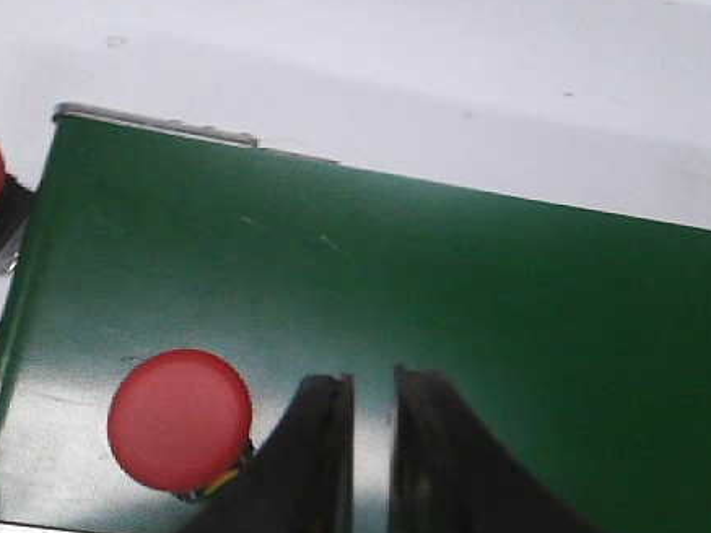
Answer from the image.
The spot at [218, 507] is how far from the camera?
80 mm
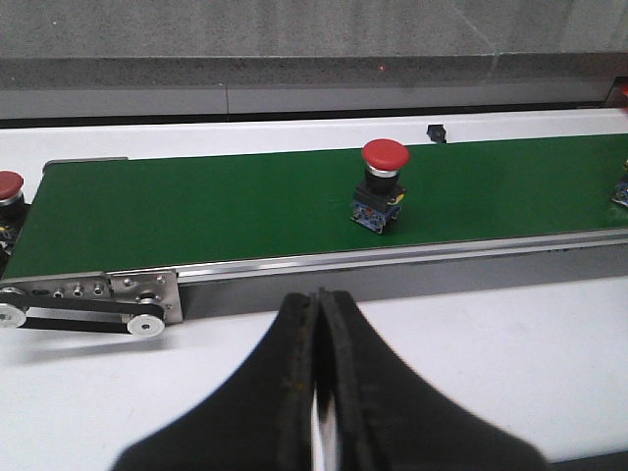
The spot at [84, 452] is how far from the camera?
338 mm
